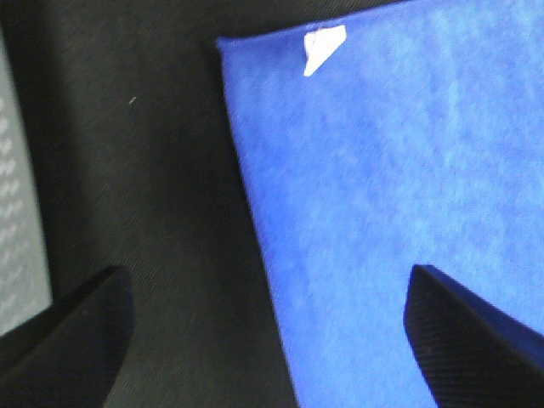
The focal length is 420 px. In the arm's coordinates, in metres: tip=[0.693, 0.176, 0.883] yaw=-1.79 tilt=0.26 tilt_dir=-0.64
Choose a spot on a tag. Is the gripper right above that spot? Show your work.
Tag: pixel (322, 46)
Where the gripper would land: (240, 205)
Offset right in the image ≈ 0.050 m
Offset up in the image ≈ 0.100 m
Image right, in the arm's axes = (cos(yaw), sin(yaw)) = (cos(-1.79), sin(-1.79)) = (-0.217, -0.976)
Image up, in the arm's axes = (-sin(yaw), cos(yaw)) = (0.976, -0.217)
Move = offset right · image right + offset up · image up = 0.050 · (-0.217, -0.976) + 0.100 · (0.976, -0.217) = (0.087, -0.071) m
New position = tip + move = (0.693, 0.176) + (0.087, -0.071) = (0.780, 0.105) m
Length of the move = √(0.087² + (-0.071)²) = 0.112 m
Lined up (within 0.02 m)? 0.112 ≥ 0.02, so no
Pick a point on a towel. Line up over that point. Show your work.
Towel: pixel (390, 188)
Where the gripper would land: (240, 205)
Offset right in the image ≈ 0.100 m
Offset up in the image ≈ 0.012 m
Image right, in the arm's axes = (cos(yaw), sin(yaw)) = (cos(-1.79), sin(-1.79)) = (-0.217, -0.976)
Image up, in the arm's axes = (-sin(yaw), cos(yaw)) = (0.976, -0.217)
Move = offset right · image right + offset up · image up = 0.100 · (-0.217, -0.976) + 0.012 · (0.976, -0.217) = (-0.010, -0.100) m
New position = tip + move = (0.693, 0.176) + (-0.010, -0.100) = (0.683, 0.076) m
Length of the move = √((-0.010)² + (-0.100)²) = 0.100 m
Lined up before the move (within 0.02 m)? 0.100 ≥ 0.02, so no
